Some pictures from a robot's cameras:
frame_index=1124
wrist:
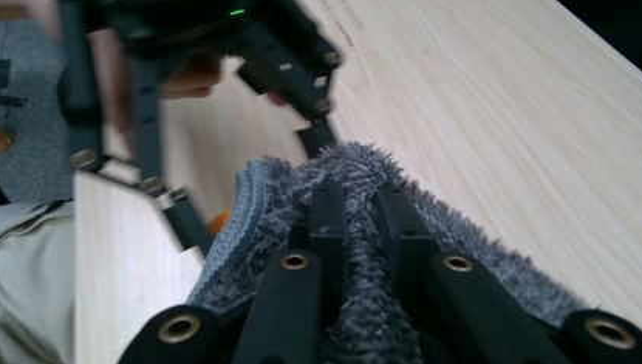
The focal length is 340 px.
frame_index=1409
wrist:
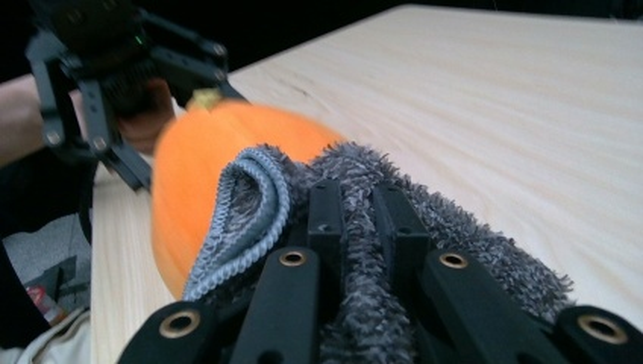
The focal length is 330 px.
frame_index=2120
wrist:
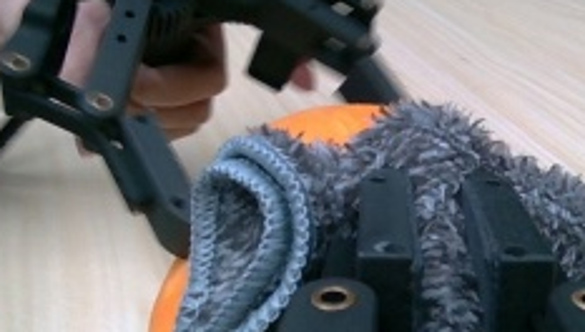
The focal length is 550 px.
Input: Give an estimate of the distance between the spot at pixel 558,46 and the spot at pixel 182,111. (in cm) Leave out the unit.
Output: 34.3
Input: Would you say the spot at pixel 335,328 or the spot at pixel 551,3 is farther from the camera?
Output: spot at pixel 551,3
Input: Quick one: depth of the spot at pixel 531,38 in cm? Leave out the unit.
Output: 45.2
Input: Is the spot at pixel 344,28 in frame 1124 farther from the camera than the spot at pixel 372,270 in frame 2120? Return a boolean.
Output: True
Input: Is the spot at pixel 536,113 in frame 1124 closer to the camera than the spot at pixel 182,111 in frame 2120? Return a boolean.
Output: False
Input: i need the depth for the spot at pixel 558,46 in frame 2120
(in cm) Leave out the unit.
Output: 43.6
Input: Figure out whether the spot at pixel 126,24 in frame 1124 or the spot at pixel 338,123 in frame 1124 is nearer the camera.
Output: spot at pixel 126,24 in frame 1124
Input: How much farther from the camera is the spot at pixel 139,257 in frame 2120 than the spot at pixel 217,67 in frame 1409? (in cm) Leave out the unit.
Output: 7.6
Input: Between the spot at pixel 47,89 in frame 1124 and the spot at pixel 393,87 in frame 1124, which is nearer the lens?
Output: spot at pixel 393,87 in frame 1124
